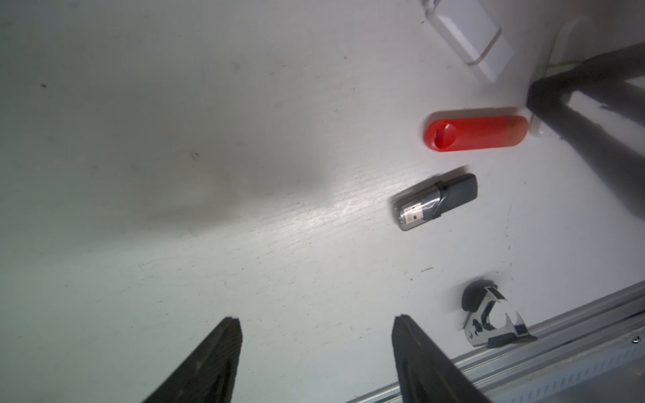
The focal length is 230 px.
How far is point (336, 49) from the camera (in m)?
0.11
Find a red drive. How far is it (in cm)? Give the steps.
Position in the image: (451, 135)
Endpoints: (475, 118), (477, 148)
Span in the image = √((477 − 475)² + (148 − 118)²) = 30 px
True span ≈ 1.6 cm
Distance = focal length × true span ÷ span in the image = 230 × 1.6 ÷ 30 = 12.3 cm
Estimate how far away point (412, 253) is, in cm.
16.4
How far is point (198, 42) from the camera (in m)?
0.10
